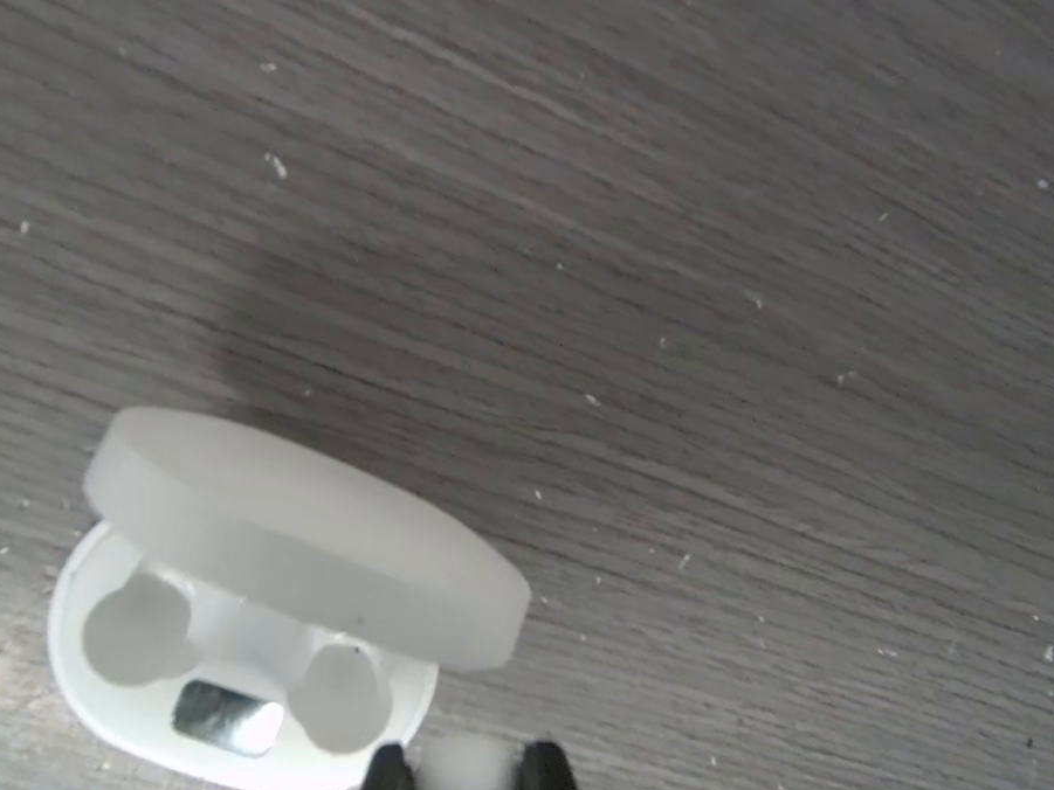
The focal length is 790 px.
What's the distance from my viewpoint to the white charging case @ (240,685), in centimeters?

12 cm

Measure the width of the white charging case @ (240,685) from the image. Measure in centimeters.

6 cm

